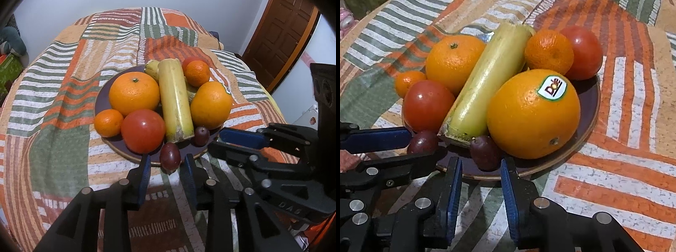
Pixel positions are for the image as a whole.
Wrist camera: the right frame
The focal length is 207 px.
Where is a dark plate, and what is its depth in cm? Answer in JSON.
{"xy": [594, 106], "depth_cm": 15.1}
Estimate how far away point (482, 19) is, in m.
0.280
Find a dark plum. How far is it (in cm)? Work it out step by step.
Position in the image: (483, 148)
Edge pixels: (474, 137), (497, 169)
Span in pixels = √((497 - 474)² + (169 - 137)²) = 39 px
True span ≈ 2.7 cm
Depth = focal length · true span / span in pixels = 207 · 2.7 / 39 = 14.3 cm
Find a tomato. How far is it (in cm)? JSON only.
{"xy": [584, 51], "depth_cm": 14.9}
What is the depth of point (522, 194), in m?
0.084
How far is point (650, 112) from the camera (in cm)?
14.8
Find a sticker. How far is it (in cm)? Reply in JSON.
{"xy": [552, 88], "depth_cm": 10.7}
